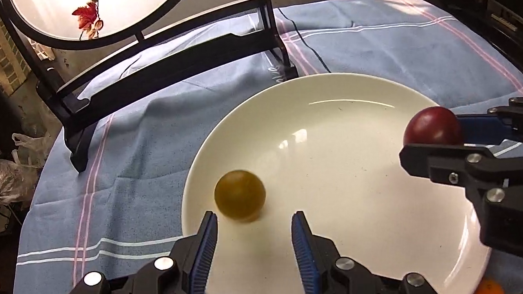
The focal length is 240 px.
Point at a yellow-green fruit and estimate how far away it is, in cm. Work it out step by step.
Location: (239, 194)
Opposite edges: (215, 187), (264, 203)
Apparent size = √((264 − 215)² + (203 − 187)²) = 52 px
True size ≈ 3.9 cm
Depth = focal length × true size ÷ apparent size = 240 × 3.9 ÷ 52 = 18.0 cm
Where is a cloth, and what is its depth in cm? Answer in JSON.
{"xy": [120, 152], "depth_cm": 28.9}
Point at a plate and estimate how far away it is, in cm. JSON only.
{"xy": [335, 144], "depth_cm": 21.8}
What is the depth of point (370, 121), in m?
0.223
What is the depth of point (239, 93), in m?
0.315
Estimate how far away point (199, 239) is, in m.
0.094
